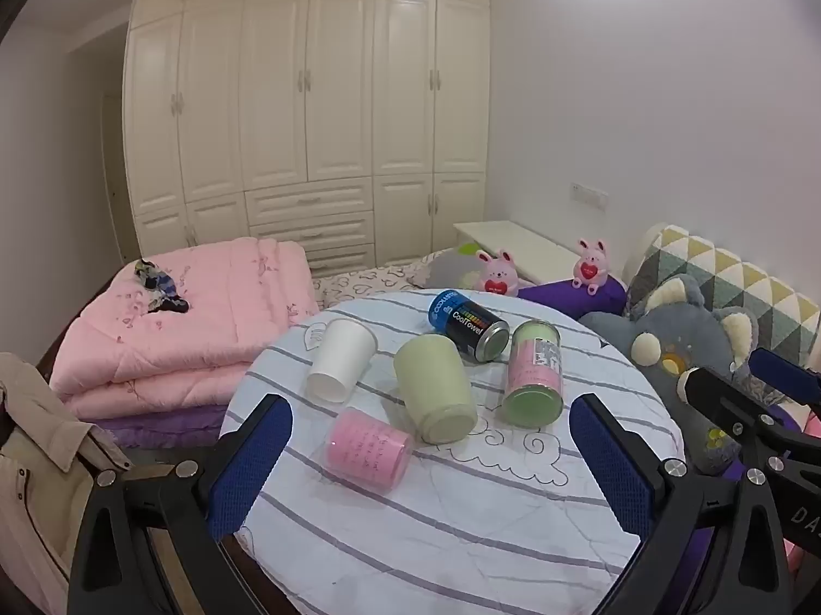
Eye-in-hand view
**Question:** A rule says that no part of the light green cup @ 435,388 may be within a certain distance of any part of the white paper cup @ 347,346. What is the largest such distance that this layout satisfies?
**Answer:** Roughly 0.04 m

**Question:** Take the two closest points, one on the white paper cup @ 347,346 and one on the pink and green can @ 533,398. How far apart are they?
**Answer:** Roughly 0.16 m

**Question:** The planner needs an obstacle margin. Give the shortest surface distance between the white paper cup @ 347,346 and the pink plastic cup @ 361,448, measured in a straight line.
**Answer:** Roughly 0.07 m

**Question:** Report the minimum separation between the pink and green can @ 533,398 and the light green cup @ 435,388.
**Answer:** Roughly 0.04 m

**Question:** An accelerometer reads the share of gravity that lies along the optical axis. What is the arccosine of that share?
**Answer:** Roughly 61°

